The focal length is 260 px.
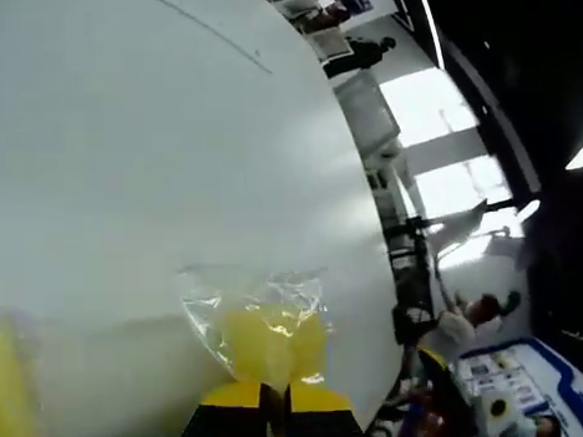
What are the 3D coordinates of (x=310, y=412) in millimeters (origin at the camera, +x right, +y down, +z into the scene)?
(7, 64, 70)

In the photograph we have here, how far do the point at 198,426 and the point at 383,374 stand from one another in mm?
462

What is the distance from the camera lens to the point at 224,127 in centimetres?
23.1

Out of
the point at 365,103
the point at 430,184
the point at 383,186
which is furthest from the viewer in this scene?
the point at 430,184

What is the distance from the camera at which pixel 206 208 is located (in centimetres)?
18.1

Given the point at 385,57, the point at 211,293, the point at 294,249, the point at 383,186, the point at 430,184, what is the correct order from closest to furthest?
1. the point at 211,293
2. the point at 294,249
3. the point at 383,186
4. the point at 430,184
5. the point at 385,57

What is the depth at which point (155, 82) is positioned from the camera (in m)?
0.17

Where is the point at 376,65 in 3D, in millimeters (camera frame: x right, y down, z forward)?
(1743, -3178, 4523)

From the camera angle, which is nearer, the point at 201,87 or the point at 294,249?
the point at 201,87

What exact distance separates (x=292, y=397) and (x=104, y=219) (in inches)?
4.89

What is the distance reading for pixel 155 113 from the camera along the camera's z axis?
0.16 metres

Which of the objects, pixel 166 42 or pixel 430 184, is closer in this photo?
pixel 166 42

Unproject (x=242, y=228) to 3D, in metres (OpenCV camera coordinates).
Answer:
(-0.039, 0.008, 0.208)

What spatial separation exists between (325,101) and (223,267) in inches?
23.28

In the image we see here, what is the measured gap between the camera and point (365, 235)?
52.7cm

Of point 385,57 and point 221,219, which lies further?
point 385,57

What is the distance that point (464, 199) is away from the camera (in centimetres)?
361.1

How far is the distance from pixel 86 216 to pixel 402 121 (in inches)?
196.27

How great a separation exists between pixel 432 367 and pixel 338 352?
5.79 inches

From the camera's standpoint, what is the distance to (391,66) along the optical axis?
14.369 feet

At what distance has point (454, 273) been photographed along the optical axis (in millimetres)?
3417

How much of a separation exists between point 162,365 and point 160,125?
0.519ft

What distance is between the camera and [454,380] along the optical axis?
10.28 inches
